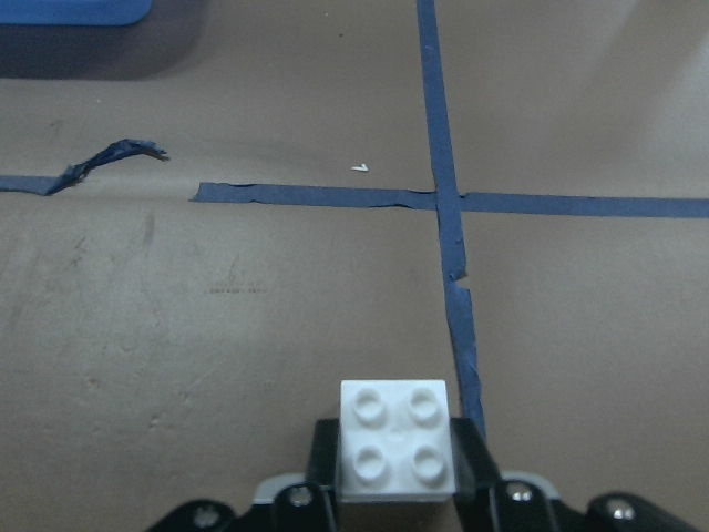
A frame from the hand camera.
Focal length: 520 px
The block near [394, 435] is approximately 3.1 cm in width.
